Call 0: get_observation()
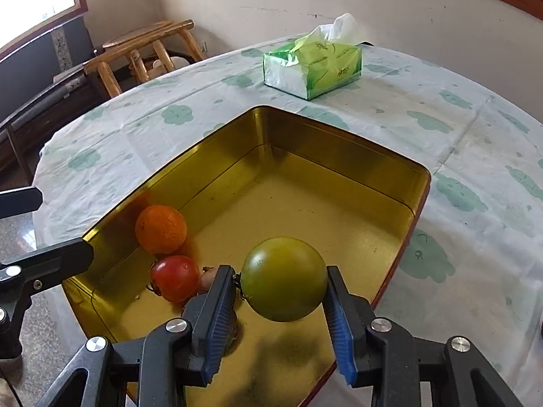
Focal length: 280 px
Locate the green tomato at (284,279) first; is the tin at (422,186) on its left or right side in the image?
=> Right
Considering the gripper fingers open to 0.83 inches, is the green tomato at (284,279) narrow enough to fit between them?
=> No
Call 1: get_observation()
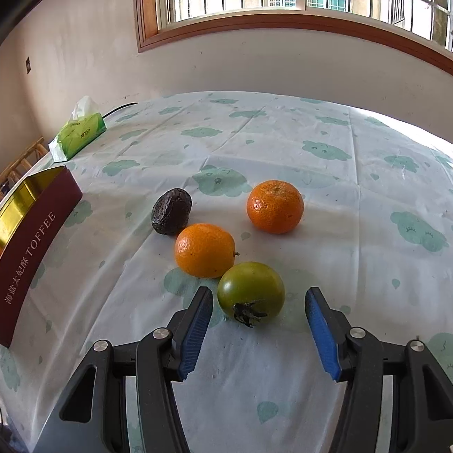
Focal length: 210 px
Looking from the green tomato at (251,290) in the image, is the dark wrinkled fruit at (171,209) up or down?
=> Up
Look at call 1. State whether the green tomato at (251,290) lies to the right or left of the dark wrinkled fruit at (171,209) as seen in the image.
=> Right
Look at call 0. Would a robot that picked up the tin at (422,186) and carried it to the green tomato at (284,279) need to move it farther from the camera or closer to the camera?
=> Closer
